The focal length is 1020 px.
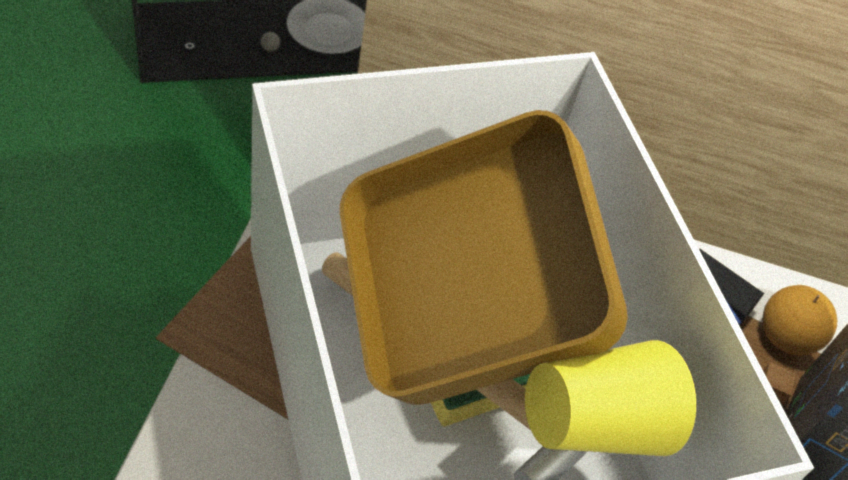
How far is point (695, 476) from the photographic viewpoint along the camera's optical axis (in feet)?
2.670

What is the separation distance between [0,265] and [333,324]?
102.1 centimetres

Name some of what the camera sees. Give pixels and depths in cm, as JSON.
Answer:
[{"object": "tray", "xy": [480, 261], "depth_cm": 81.5}]

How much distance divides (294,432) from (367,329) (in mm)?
122

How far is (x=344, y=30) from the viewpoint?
2.204 m

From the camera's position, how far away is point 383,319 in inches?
32.84

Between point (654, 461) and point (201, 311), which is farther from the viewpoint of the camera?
point (201, 311)

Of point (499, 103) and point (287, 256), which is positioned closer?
point (287, 256)

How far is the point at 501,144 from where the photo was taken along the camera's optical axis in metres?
0.829

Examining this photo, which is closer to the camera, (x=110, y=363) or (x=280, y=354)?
(x=280, y=354)

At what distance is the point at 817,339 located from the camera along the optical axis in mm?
958

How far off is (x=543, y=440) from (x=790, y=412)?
0.314 m

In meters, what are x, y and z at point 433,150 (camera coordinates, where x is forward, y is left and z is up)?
(0.820, -0.008, 0.072)

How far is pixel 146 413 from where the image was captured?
5.293 feet

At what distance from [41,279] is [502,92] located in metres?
1.122

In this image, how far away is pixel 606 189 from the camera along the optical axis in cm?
89.7

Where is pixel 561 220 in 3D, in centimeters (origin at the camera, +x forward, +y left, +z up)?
(79.8, -10.7, 1.5)

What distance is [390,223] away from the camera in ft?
2.819
